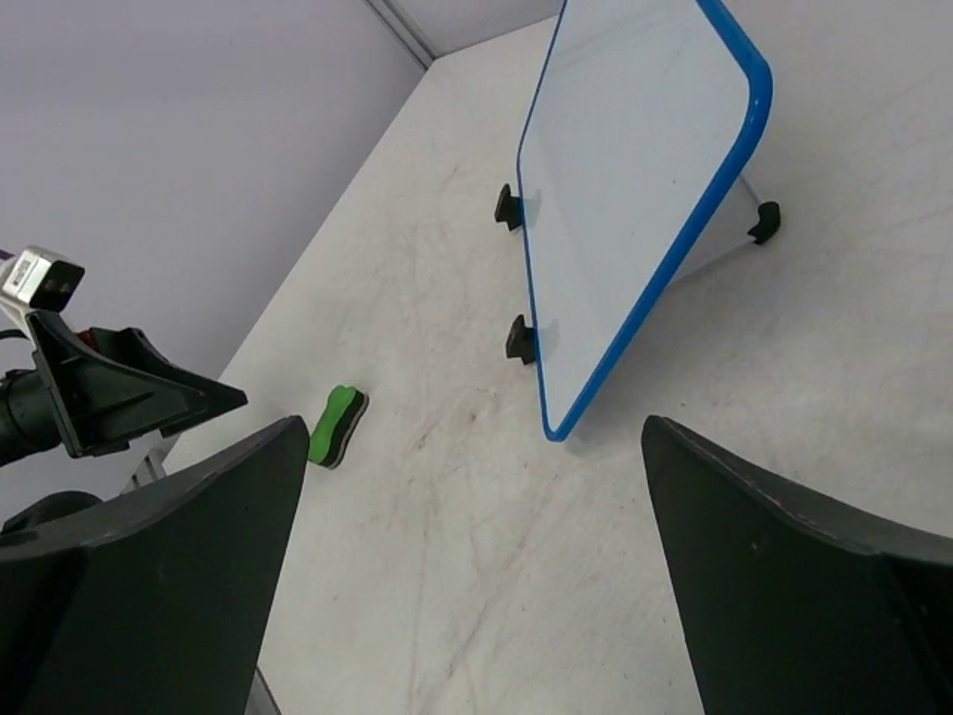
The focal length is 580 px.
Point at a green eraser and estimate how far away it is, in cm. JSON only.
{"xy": [346, 405], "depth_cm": 50.1}
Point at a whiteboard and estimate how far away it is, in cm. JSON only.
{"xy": [646, 122], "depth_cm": 25.3}
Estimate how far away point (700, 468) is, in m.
0.113
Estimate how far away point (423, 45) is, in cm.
88.3
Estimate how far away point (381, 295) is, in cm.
59.6
